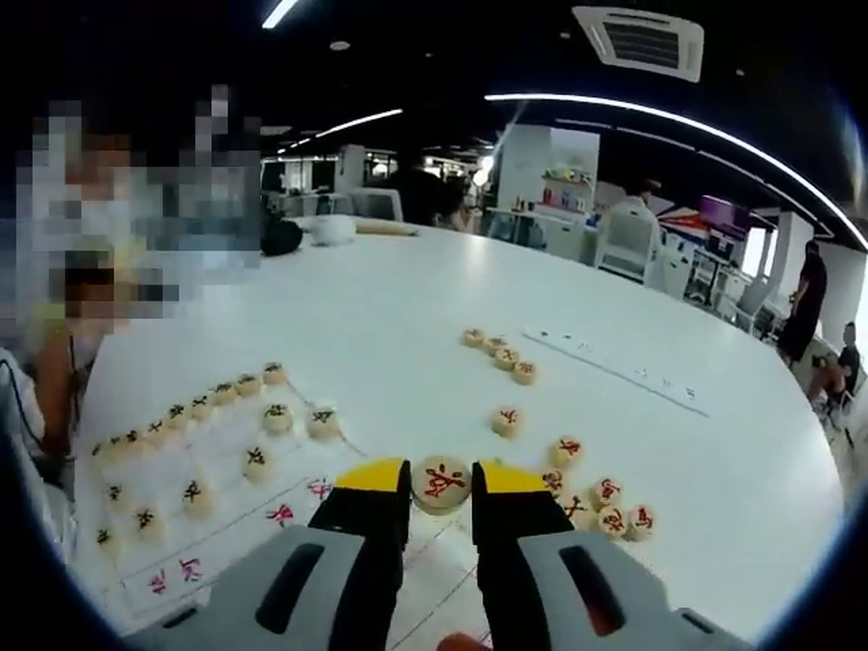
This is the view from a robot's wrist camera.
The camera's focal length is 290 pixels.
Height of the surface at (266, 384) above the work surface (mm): 0
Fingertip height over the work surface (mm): 71
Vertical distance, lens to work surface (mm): 179
